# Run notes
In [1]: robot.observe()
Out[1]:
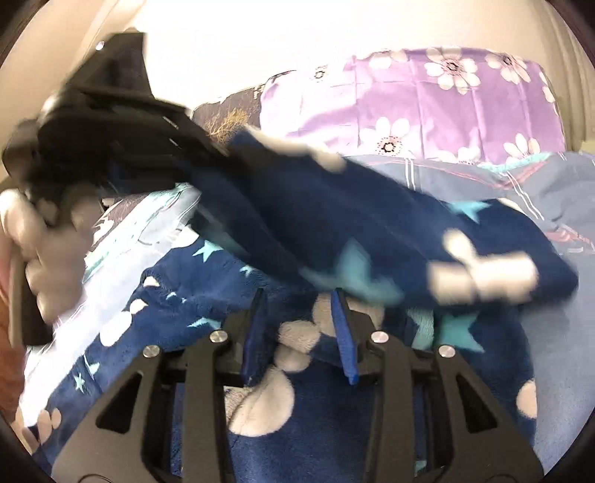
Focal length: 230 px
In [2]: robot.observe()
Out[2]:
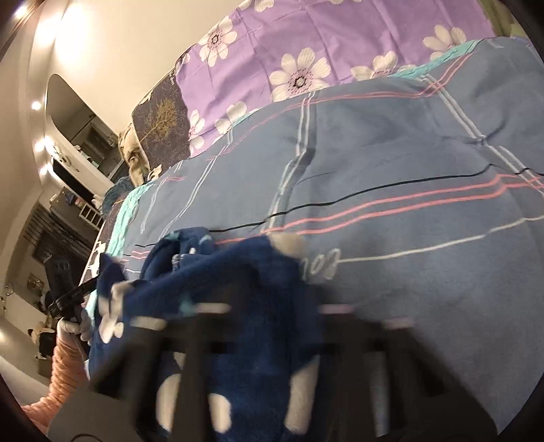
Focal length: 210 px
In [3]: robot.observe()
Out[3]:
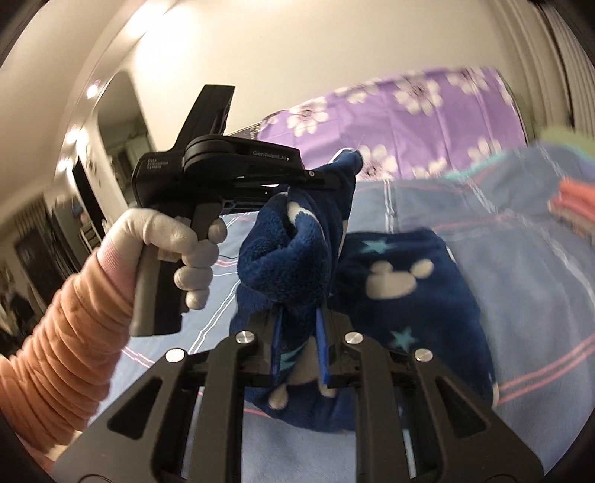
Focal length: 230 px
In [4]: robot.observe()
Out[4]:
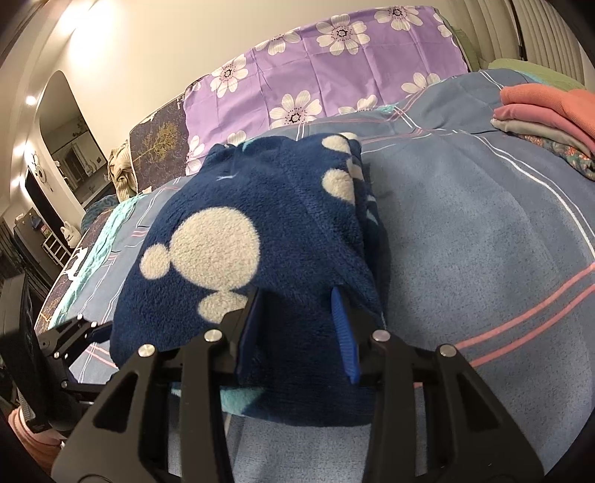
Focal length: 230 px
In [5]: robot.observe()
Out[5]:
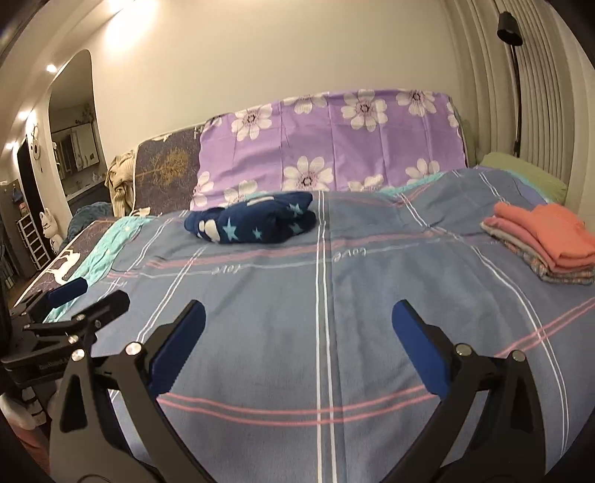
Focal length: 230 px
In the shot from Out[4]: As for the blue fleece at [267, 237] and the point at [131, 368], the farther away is the blue fleece at [267, 237].
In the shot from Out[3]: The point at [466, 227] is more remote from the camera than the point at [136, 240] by 21.1 centimetres.
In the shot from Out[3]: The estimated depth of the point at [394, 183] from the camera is 68.9 centimetres.
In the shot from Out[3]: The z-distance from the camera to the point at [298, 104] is 112.3 centimetres.
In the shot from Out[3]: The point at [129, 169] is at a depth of 308.4 centimetres.
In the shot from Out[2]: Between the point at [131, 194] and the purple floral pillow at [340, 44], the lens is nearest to the purple floral pillow at [340, 44].
